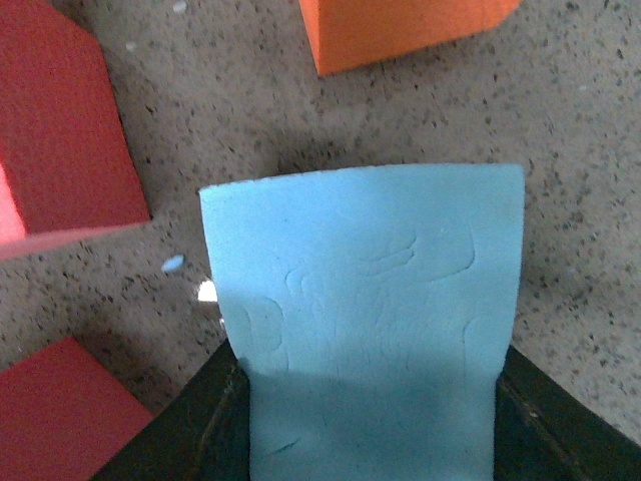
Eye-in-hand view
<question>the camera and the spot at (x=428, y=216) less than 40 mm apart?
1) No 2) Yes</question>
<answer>1) No</answer>
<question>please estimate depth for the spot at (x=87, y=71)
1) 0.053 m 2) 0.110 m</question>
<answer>2) 0.110 m</answer>
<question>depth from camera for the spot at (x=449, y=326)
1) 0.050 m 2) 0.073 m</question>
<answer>2) 0.073 m</answer>
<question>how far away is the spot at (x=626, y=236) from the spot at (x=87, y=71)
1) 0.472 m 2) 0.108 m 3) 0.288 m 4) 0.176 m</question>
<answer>4) 0.176 m</answer>
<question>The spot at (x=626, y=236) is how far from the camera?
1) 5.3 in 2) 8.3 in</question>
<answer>1) 5.3 in</answer>
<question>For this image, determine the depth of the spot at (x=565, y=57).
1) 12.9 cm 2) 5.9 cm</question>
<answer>1) 12.9 cm</answer>
